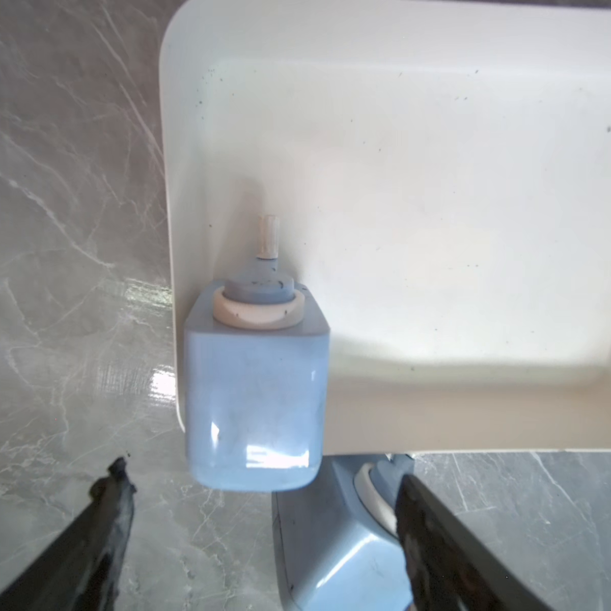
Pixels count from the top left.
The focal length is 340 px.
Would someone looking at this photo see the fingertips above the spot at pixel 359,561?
yes
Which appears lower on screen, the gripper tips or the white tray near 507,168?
the gripper tips
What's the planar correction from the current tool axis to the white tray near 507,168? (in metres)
right by 0.126, then up by 0.065
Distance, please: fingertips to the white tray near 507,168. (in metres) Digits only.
0.191
